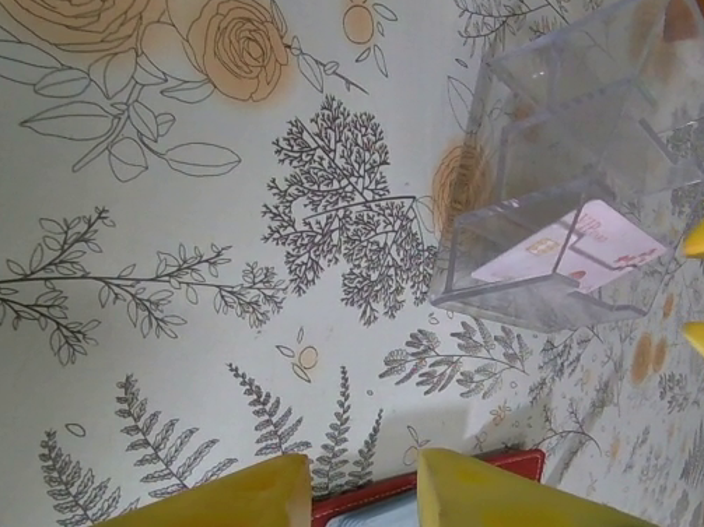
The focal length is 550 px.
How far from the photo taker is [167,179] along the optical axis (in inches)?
5.13

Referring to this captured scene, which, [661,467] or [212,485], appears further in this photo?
[661,467]

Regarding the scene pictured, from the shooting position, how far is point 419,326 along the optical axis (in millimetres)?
205

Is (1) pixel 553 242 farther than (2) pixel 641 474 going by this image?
No

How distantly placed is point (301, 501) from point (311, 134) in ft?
0.339

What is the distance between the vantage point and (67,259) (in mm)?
118

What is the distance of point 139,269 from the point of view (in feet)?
0.422

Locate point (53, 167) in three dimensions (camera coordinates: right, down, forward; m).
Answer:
(-0.062, -0.020, 0.113)

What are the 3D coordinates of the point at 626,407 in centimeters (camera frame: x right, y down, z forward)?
(19.5, 10.2, 38.1)

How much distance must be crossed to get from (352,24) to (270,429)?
0.405 feet

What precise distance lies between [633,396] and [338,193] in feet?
1.062

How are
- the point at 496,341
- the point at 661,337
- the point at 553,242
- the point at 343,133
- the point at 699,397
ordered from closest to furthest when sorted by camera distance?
the point at 343,133 < the point at 553,242 < the point at 496,341 < the point at 661,337 < the point at 699,397

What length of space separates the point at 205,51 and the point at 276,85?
2.2 cm

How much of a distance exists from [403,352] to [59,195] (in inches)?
4.99

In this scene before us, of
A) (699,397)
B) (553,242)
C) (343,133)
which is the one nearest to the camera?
(343,133)

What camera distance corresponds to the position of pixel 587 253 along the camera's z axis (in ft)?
0.714

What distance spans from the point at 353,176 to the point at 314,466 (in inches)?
3.73

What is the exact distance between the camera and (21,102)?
0.354 feet

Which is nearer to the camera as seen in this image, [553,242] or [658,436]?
[553,242]

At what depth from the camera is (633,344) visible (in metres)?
0.372

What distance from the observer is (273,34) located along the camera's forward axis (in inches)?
5.73

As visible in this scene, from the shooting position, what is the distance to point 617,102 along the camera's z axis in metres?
0.188

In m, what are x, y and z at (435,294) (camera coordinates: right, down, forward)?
(0.032, 0.012, 0.209)
